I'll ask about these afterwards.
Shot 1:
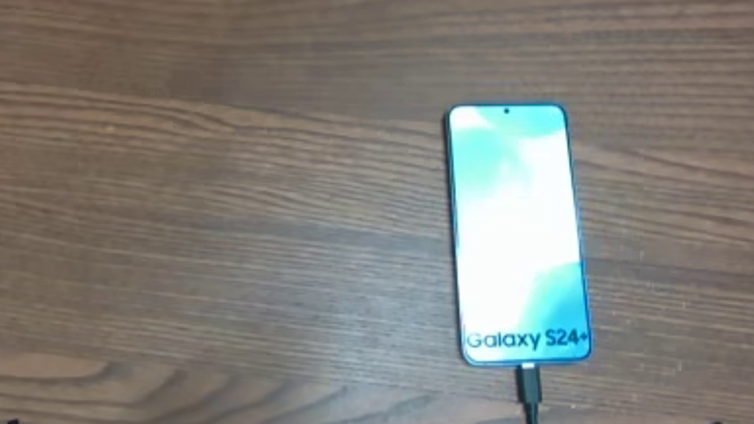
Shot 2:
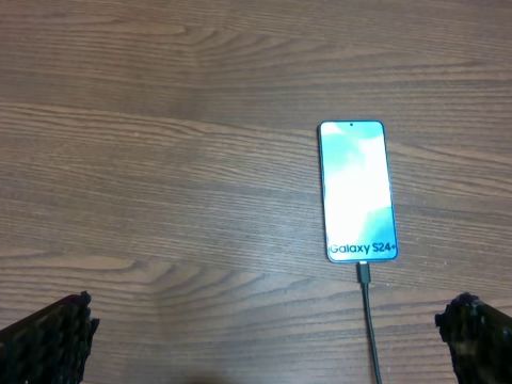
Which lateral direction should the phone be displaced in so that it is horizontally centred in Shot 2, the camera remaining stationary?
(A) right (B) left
(B) left
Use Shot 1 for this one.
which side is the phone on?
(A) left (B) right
(B) right
